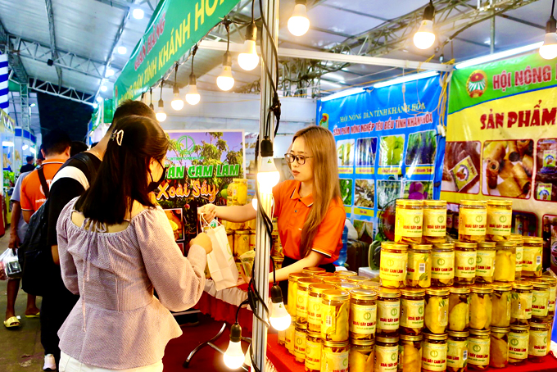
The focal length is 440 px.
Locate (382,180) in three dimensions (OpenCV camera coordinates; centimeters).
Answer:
(149, -8, 625)

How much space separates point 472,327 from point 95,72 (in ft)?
57.7

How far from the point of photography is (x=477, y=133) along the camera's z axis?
15.9ft

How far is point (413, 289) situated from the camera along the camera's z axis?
6.31 ft

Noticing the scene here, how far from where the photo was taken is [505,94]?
4.49 m

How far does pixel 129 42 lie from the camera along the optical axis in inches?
435

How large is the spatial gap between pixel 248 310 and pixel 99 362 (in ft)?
5.95

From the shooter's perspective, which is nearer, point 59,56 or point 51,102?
point 59,56

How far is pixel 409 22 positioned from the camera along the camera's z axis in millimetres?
7055

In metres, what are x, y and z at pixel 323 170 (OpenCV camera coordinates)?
(0.26, -0.09, 2.56)

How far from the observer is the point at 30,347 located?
4324 mm

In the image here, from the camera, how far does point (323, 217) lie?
8.06 ft

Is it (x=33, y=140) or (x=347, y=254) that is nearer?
(x=347, y=254)

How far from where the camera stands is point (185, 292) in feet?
5.11

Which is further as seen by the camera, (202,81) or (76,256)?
(202,81)

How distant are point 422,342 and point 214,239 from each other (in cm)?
116

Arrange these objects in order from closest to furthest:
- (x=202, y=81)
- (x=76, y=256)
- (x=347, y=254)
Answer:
(x=76, y=256) < (x=347, y=254) < (x=202, y=81)

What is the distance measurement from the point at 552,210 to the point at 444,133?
162cm

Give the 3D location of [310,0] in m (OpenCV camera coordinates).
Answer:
(0.47, -2.71, 6.37)

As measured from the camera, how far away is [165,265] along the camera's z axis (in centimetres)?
147

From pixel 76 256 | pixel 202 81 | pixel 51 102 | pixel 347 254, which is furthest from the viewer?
pixel 51 102

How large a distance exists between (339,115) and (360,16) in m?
1.60

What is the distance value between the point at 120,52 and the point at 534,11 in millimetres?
9525
